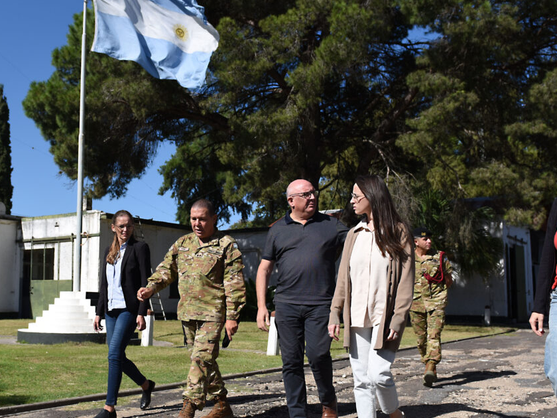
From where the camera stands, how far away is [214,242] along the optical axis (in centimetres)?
564

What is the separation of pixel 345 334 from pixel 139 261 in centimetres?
234

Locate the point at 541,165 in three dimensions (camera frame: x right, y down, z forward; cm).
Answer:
(823, -136, 2060)

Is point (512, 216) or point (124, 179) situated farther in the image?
point (124, 179)

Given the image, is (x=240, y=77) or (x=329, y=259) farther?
(x=240, y=77)

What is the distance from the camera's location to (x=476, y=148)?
20.4 m

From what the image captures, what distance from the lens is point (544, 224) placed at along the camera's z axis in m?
25.0

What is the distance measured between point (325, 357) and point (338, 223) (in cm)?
111

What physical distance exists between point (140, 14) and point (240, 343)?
29.1 feet

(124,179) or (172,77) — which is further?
(124,179)

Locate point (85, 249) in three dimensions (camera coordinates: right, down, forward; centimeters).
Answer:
(-699, 145, 2391)

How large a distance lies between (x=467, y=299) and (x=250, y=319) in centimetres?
826

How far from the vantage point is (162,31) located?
1726 cm

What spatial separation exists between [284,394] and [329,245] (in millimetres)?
2734

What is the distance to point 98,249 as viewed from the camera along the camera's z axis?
23.4 metres

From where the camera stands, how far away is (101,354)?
36.9ft

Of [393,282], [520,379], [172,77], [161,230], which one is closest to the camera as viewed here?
[393,282]

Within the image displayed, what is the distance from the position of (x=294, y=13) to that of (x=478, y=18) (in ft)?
16.9

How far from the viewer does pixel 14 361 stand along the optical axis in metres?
10.0

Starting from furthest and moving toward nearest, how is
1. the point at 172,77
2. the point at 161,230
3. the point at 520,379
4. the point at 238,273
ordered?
the point at 161,230 → the point at 172,77 → the point at 520,379 → the point at 238,273

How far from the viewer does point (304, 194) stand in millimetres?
5288

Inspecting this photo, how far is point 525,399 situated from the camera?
683 cm

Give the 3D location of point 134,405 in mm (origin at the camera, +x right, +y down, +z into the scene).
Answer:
(-1439, 1970, 6618)
